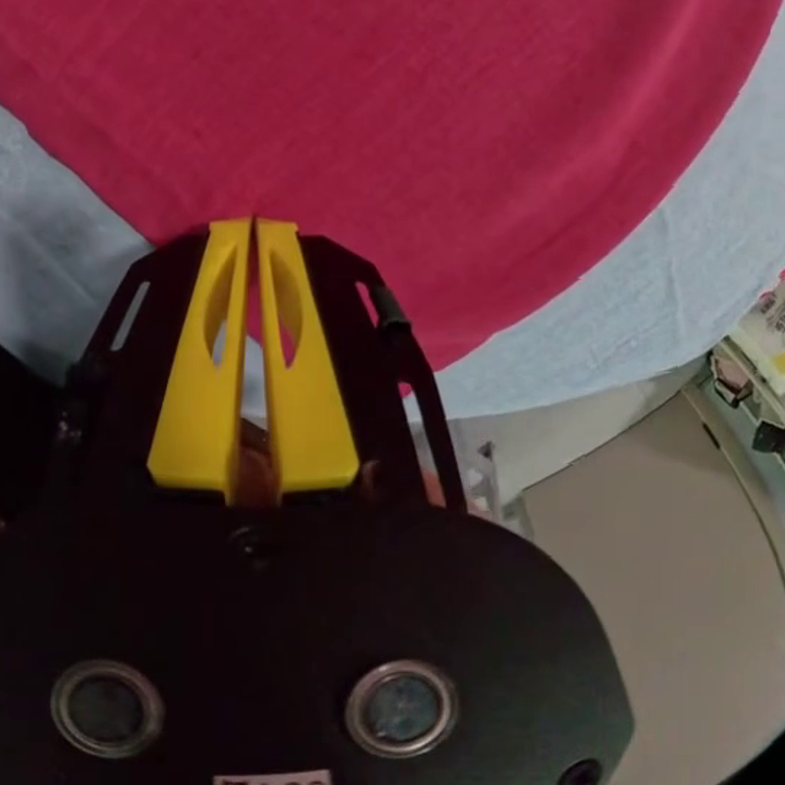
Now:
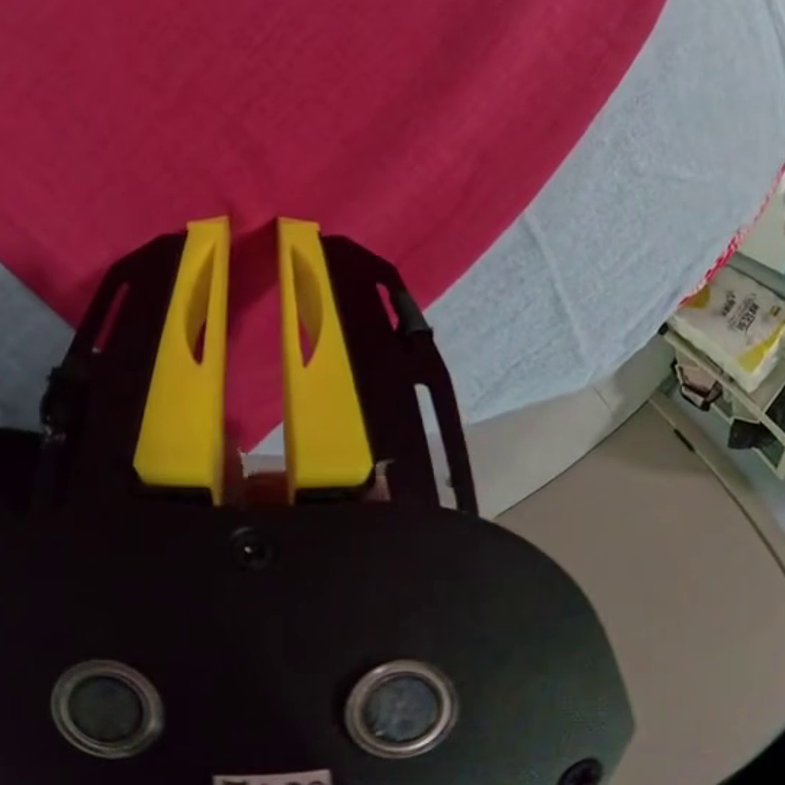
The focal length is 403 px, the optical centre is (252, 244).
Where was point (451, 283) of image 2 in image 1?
[596, 261]
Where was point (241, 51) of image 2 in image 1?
[429, 3]
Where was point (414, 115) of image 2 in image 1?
[585, 91]
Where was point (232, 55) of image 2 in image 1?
[420, 7]
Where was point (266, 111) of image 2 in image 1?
[450, 69]
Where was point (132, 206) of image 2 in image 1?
[294, 162]
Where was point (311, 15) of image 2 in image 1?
out of view
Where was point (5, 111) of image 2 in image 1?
[142, 47]
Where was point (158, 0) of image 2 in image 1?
out of view
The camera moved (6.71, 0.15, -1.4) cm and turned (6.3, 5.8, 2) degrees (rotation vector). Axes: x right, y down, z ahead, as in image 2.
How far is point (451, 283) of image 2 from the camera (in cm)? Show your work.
Match in image 1: (596, 261)
Lens distortion: too large to triangulate
Depth ≈ 22.4 cm
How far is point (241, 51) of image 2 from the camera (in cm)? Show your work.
Match in image 1: (429, 3)
Lens distortion: too large to triangulate
Depth ≈ 19.1 cm
